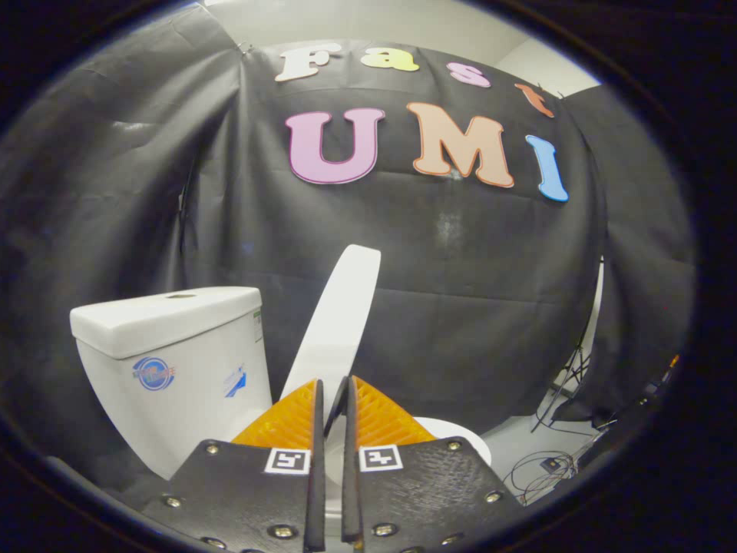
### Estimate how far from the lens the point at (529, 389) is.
Roughly 0.750 m.

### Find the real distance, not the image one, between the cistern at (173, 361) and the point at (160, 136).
Roughly 0.674 m.

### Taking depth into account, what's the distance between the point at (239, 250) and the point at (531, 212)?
Roughly 1.021 m.

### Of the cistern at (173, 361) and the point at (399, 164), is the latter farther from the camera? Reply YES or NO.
YES.

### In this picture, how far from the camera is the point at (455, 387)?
Roughly 0.754 m.

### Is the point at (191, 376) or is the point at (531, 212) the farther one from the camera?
The point at (531, 212).

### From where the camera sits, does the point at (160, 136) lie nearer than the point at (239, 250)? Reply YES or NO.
YES.

